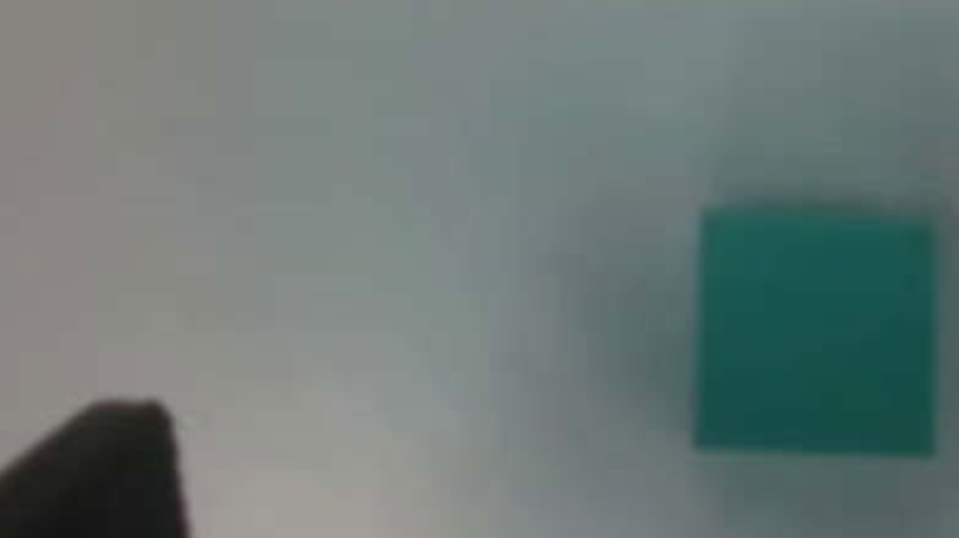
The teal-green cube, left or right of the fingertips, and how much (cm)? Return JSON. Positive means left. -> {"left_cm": -2.8}
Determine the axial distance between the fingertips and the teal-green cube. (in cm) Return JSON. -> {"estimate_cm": 11.2}
